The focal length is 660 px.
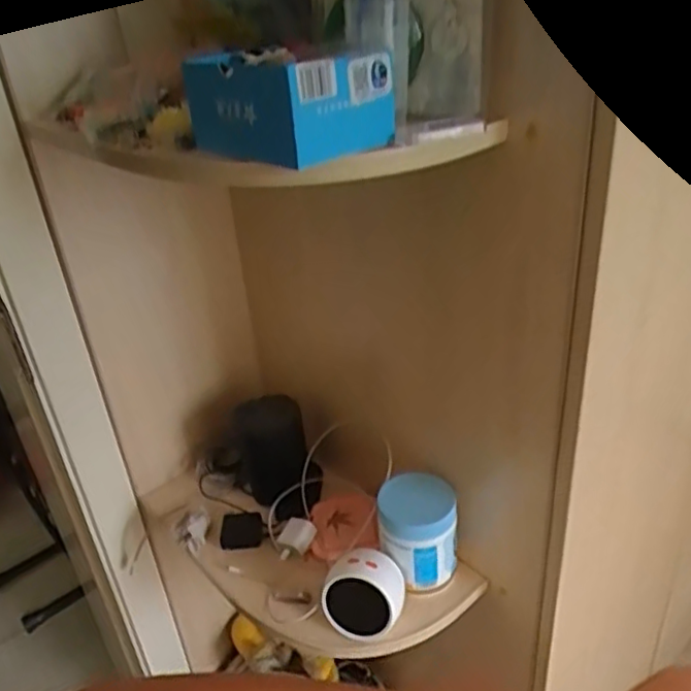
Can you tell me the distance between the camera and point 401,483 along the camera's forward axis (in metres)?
0.816

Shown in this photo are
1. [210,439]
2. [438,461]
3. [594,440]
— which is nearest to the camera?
[594,440]

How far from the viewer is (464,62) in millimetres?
558

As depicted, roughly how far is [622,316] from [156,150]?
460 mm

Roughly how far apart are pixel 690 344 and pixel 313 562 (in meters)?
0.557

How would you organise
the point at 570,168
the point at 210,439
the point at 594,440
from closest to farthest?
the point at 570,168 → the point at 594,440 → the point at 210,439

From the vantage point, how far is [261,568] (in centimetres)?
89.1

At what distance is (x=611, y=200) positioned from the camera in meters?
0.543

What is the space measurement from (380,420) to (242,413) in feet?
0.705

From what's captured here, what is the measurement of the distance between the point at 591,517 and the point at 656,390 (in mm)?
165

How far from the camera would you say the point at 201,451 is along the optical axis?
3.582 feet

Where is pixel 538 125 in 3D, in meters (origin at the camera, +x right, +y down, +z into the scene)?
(0.164, -0.186, 0.557)

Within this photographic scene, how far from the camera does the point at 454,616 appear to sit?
2.733 feet

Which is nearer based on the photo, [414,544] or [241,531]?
[414,544]

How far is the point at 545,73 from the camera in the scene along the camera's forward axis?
53.5cm

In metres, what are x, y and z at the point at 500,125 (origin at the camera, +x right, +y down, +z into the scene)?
(0.135, -0.192, 0.573)

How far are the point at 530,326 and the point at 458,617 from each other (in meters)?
0.417

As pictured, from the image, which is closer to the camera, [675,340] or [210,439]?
[675,340]

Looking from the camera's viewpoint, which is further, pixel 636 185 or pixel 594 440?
pixel 594 440

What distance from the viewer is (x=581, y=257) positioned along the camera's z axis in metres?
0.569

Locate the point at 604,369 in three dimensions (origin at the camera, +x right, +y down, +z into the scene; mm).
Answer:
(251, 23, 637)

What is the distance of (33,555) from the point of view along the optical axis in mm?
1866

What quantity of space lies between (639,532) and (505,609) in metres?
0.221
